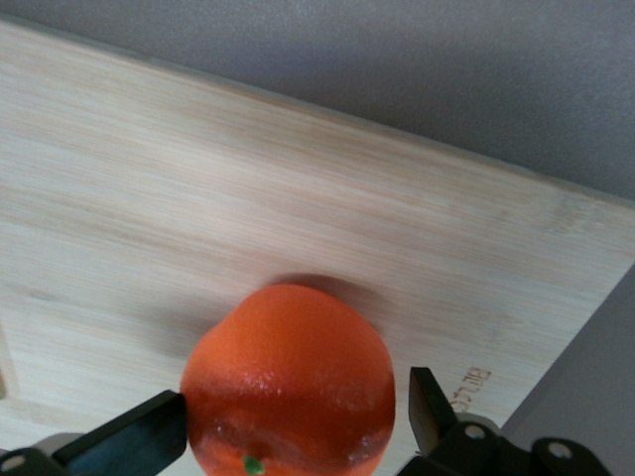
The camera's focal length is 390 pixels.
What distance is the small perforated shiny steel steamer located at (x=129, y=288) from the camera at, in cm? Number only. not visible
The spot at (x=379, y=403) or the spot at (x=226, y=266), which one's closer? spot at (x=379, y=403)
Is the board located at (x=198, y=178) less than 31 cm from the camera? yes
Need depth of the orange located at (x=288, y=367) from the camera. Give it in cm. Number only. 11.9
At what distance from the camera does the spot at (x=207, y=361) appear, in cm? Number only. 12.9
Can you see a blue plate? no
